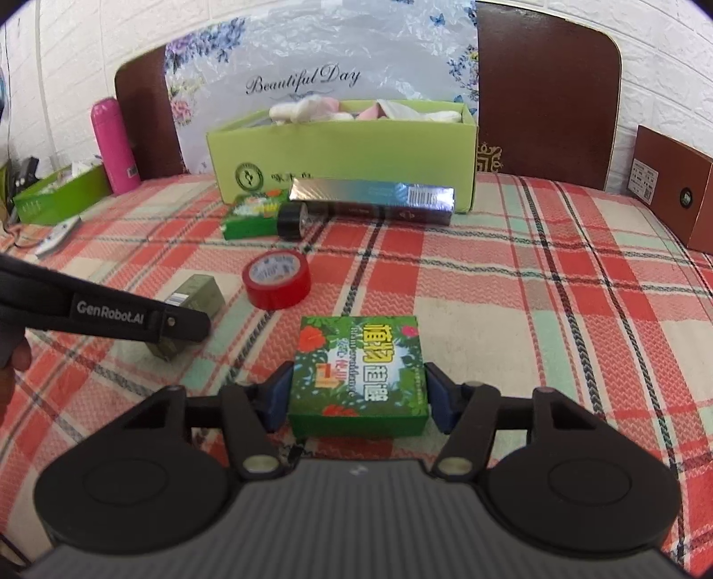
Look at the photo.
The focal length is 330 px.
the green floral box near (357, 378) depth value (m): 0.127
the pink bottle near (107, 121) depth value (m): 0.407
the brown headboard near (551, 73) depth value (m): 0.305
